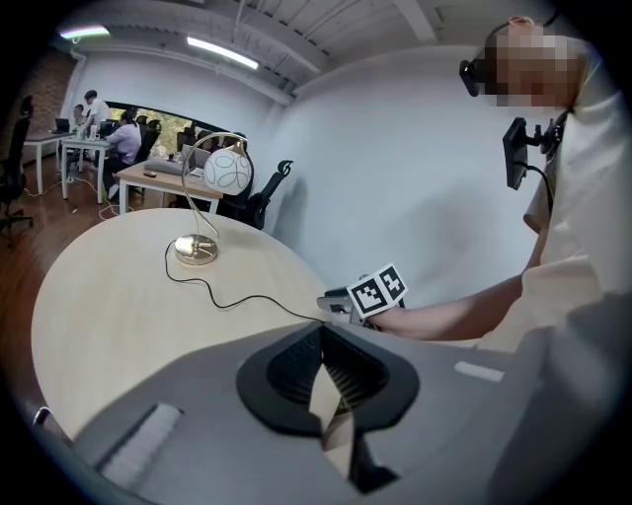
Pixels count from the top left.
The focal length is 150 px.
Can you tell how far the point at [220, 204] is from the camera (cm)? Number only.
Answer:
111.0
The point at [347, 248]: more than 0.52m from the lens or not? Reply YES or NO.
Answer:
YES
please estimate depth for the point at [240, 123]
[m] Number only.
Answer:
2.450
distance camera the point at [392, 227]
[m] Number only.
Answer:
0.768
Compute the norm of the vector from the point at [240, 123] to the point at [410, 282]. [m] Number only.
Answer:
4.061
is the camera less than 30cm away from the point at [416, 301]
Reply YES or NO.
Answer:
NO
